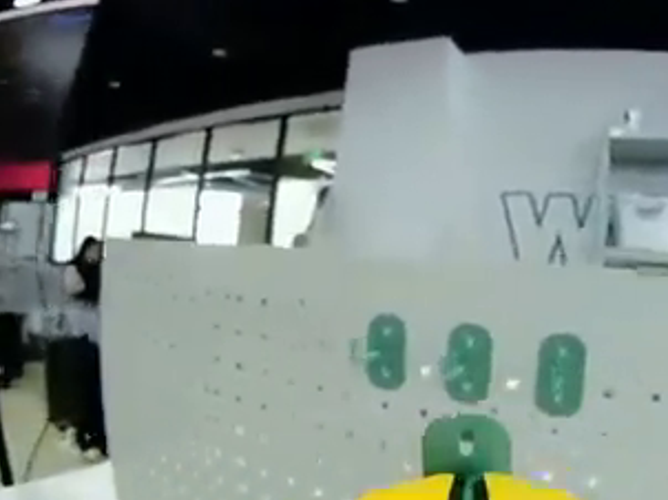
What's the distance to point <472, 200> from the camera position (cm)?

approx. 279 centimeters

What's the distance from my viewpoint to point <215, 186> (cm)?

approx. 462 centimeters

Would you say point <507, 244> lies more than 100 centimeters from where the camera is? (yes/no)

yes

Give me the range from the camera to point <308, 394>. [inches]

approx. 12 inches

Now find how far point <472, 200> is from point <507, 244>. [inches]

approx. 14 inches

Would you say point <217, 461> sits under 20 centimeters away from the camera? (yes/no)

no

